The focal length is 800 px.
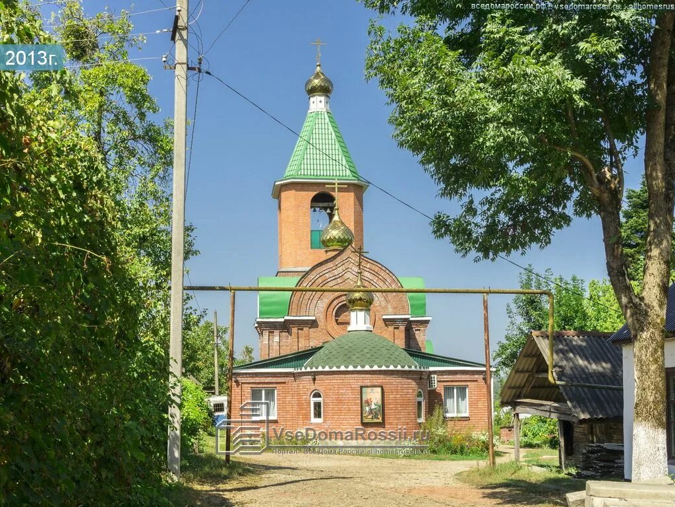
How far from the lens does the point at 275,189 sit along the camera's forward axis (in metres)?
40.8

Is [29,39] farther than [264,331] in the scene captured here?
No

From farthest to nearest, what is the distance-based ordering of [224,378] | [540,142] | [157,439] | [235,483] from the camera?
[224,378] > [235,483] > [540,142] > [157,439]

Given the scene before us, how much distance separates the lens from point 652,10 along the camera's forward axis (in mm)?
10636

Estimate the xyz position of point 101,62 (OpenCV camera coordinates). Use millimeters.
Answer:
(-5420, -4377, 18197)

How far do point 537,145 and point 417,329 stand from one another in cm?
2637

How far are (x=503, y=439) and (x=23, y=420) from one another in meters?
33.8

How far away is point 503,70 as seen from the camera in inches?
426

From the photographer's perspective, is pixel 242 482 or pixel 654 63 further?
pixel 242 482

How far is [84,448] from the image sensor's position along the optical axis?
468 cm

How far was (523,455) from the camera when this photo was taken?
90.3 feet

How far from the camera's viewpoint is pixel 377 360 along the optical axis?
28798mm

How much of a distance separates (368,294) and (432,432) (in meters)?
6.77

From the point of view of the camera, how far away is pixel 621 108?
12099 mm

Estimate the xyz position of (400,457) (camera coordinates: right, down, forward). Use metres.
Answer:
(2.06, 6.69, 26.18)

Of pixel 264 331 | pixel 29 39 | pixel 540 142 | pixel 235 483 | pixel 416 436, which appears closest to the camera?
pixel 29 39

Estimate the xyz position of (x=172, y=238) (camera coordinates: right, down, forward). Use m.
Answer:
(-2.80, -0.25, 13.47)

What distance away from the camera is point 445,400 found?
3259 centimetres

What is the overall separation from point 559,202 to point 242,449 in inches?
612

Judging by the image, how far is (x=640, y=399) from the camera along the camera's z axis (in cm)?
1116

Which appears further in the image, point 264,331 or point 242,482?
point 264,331

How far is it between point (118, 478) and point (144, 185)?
13993 millimetres

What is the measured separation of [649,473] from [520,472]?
6890 millimetres
